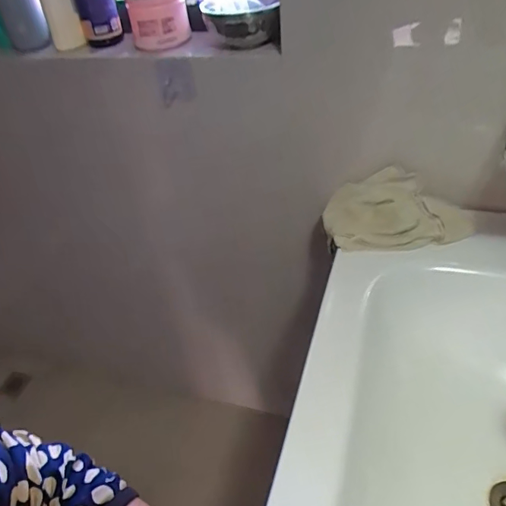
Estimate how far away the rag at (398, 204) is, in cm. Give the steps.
Endpoints: (327, 236), (472, 214)
True span ≈ 23.4 cm
Span in the image = √((472 − 327)² + (236 − 214)²) = 147 px
Focal length ≈ 450 px
Distance = focal length × true span / span in the image = 450 × 23.4 / 147 = 71.6 cm
